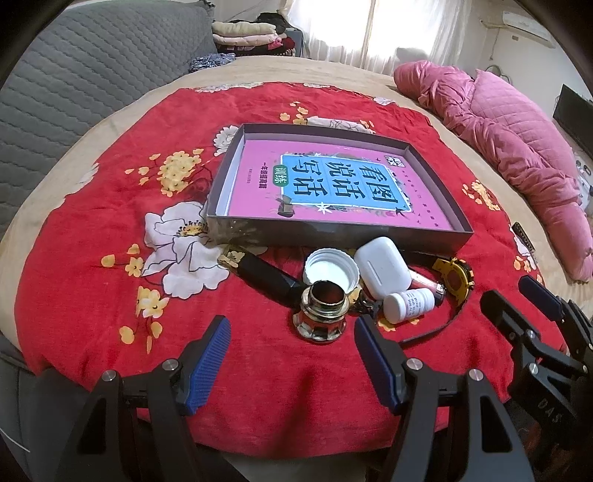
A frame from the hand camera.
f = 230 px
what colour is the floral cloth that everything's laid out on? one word red
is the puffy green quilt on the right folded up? the puffy quilt is pink, not green, and it's bunched up
Checking: how far is pixel <157, 270> from my camera right now (millimeters)? Number only. 181
Less than 150 millimeters between the lens and the black pen-like tube at <262, 272>? Reply YES or NO. NO
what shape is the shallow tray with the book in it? it's rectangular with low, straight sides.
What's the as-the-crow-flies distance from the yellow watch at <458, 278> to the white cap at <331, 269> (millimeters)? Number only. 145
The small white pill bottle at <408, 304> — depth (millimeters)? Number only. 172
